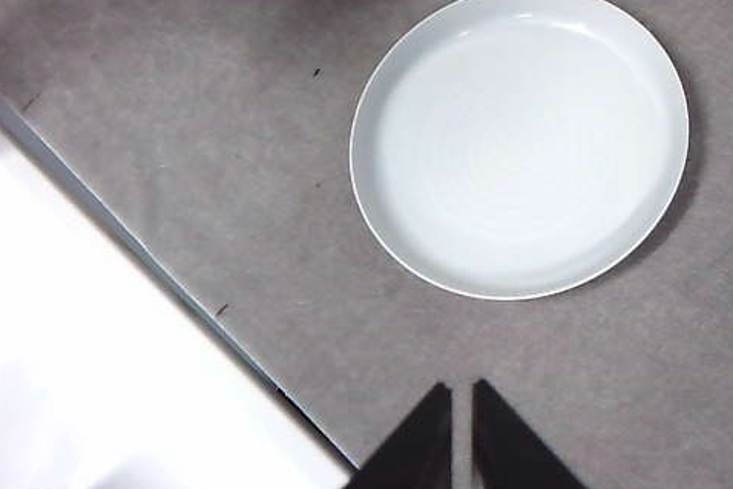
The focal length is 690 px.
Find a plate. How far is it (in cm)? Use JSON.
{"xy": [519, 134], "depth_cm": 39.4}
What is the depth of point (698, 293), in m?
0.352
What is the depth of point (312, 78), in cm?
44.0
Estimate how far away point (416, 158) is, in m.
0.403
